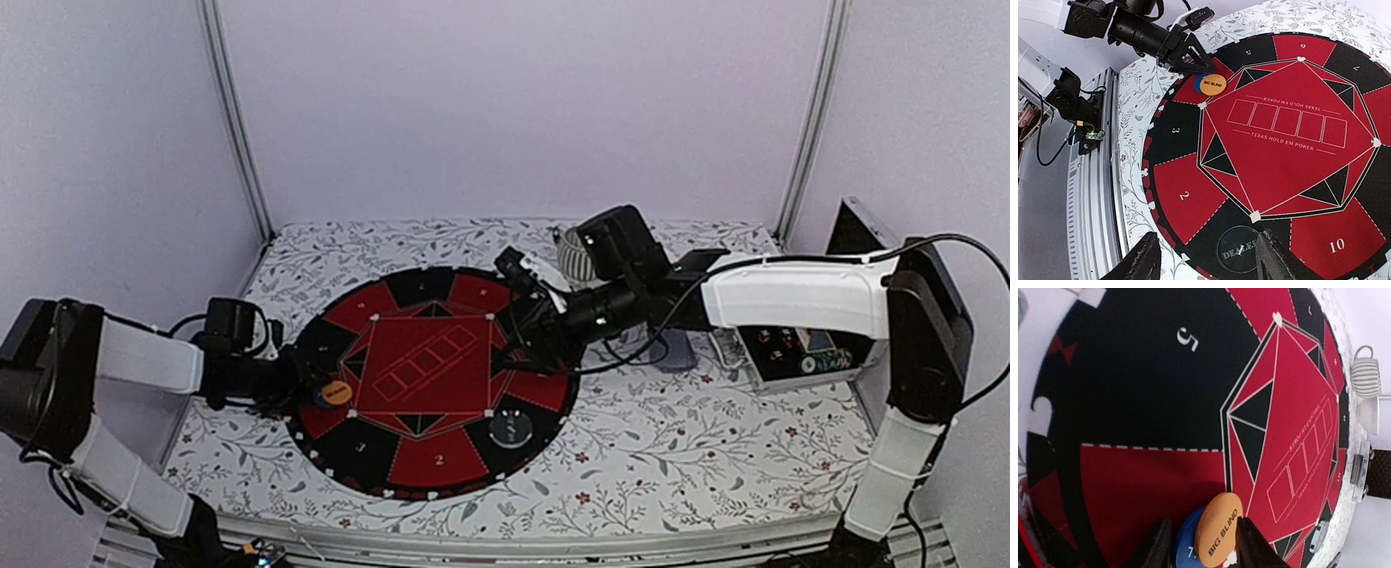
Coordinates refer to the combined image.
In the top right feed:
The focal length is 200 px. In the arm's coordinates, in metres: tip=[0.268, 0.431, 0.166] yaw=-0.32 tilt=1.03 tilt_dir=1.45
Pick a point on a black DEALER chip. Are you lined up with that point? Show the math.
Black DEALER chip: pixel (1238, 249)
Going straight down, the gripper lands at: (1247, 243)
Offset right in the picture ≈ -0.011 m
Offset up in the picture ≈ -0.007 m
Picture right, in the arm's axes = (cos(yaw), sin(yaw)) = (cos(-0.32), sin(-0.32)) = (0.949, -0.315)
Picture up, in the arm's axes = (-sin(yaw), cos(yaw)) = (0.315, 0.949)
Move = offset right × picture right + offset up × picture up = -0.011 × (0.949, -0.315) + (-0.007) × (0.315, 0.949) = (-0.013, -0.003) m
Target = tip + move = (0.268, 0.431) + (-0.013, -0.003) = (0.255, 0.428) m
Distance to move = √((-0.013)² + (-0.003)²) = 0.013 m
Lined up (within 0.02 m)? 0.013 < 0.02, so yes
